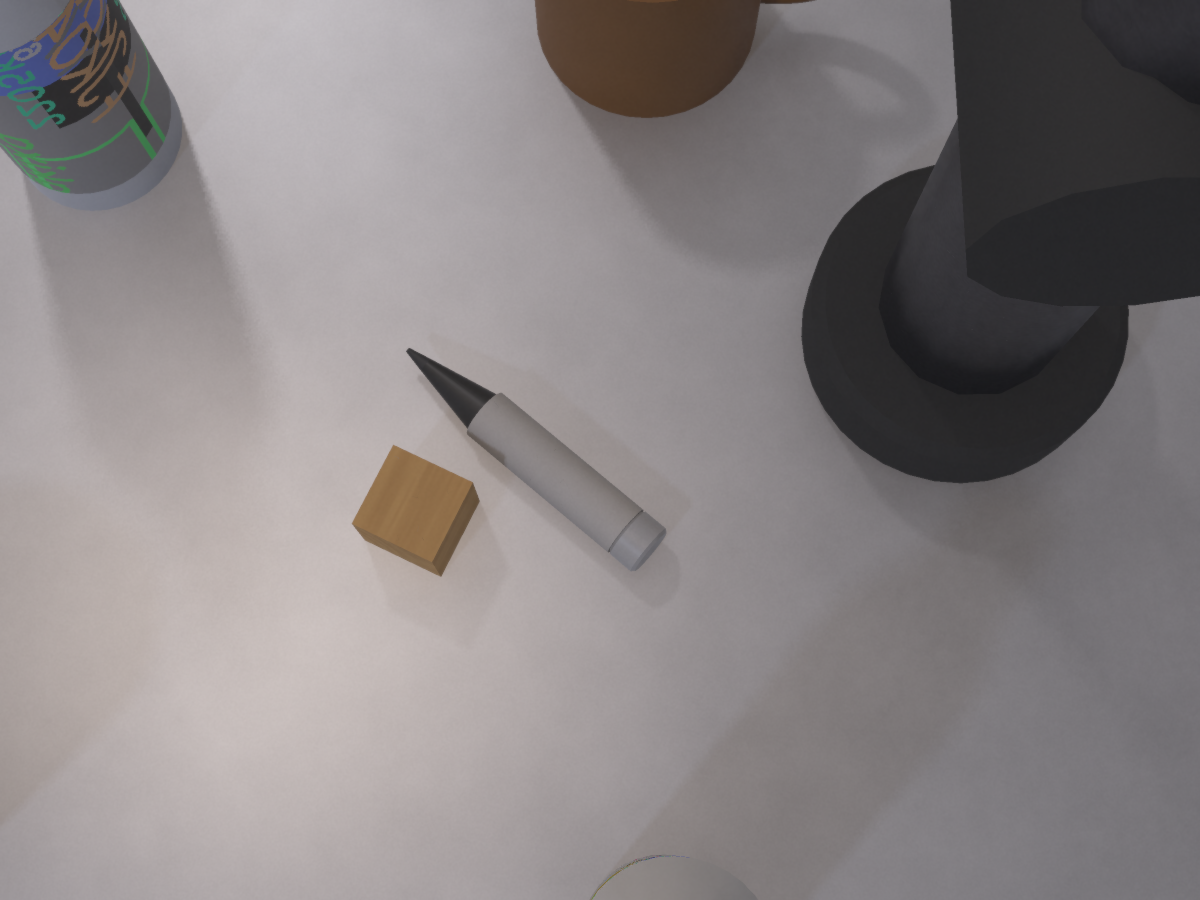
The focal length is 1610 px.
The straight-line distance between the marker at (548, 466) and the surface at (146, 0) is 9.0 in.
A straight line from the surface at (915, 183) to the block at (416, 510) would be 7.6 in long.
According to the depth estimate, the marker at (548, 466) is 20.3 in from the camera.
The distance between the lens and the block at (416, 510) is 19.8 in.
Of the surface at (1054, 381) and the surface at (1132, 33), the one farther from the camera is the surface at (1054, 381).
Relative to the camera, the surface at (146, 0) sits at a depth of 22.7 in.
